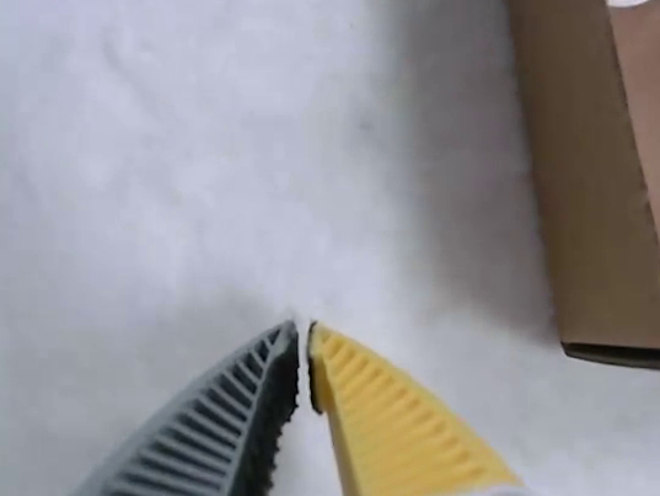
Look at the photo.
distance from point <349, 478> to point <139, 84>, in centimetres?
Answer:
13.0 centimetres
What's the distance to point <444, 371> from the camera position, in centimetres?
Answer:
15.8 centimetres
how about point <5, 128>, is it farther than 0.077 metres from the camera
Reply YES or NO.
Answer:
YES
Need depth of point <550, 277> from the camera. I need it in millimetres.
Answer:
159 millimetres
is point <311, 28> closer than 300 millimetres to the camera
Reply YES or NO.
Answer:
YES
